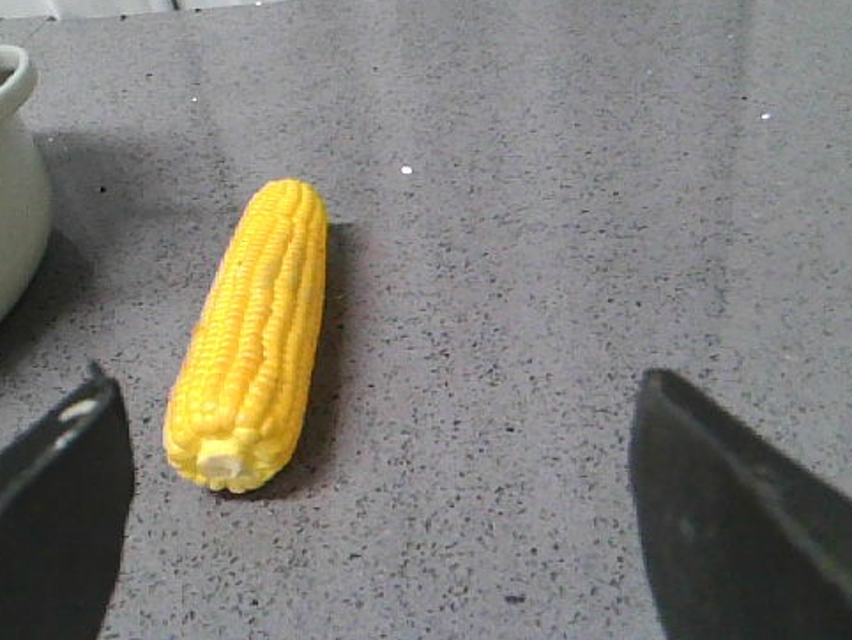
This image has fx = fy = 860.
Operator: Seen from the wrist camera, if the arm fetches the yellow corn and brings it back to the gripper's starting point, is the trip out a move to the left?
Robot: yes
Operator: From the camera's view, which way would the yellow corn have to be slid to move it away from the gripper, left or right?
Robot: left
